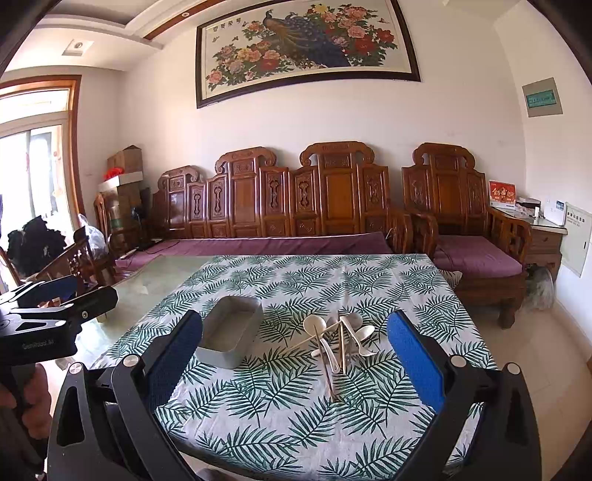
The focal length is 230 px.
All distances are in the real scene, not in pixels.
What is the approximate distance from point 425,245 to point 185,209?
6.007ft

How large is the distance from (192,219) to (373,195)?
4.763 feet

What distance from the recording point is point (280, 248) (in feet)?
4.501

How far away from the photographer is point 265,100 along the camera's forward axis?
1443 mm

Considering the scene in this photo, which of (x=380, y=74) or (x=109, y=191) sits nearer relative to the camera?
(x=380, y=74)

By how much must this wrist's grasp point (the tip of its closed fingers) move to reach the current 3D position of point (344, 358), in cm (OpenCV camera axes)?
(9.7, 17.7, 27.4)

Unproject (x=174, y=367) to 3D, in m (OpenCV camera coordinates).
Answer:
(-0.053, 0.052, 0.081)

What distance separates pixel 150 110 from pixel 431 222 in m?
2.562

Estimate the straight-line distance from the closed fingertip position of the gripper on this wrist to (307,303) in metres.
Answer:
0.513

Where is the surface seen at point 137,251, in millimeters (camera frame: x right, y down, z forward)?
(-1296, 16, 1563)

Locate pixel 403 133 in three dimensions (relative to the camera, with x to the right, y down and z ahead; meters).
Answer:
(0.754, -0.813, 1.308)

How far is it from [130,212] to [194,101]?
1.174 meters

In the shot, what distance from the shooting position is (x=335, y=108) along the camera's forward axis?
1.364 m

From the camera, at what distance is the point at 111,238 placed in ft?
4.750

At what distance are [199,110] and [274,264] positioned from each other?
1.597m

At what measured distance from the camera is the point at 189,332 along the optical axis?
0.331ft

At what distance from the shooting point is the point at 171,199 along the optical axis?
184.7 cm

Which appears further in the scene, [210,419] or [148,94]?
[148,94]

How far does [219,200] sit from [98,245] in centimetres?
120.6

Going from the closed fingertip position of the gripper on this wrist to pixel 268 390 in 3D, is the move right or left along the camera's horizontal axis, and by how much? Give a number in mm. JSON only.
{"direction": "left", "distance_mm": 51}

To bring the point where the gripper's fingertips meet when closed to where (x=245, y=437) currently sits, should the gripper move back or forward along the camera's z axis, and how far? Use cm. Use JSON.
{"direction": "forward", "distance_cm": 13.8}

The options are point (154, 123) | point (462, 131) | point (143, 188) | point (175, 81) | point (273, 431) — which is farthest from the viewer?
point (143, 188)

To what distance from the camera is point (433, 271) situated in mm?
704

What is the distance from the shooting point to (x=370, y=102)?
128.8 centimetres

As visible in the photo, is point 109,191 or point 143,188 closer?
point 109,191

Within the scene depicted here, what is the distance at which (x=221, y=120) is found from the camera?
1.563 m

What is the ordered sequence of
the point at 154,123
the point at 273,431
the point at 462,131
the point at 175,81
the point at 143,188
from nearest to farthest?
1. the point at 273,431
2. the point at 462,131
3. the point at 175,81
4. the point at 154,123
5. the point at 143,188
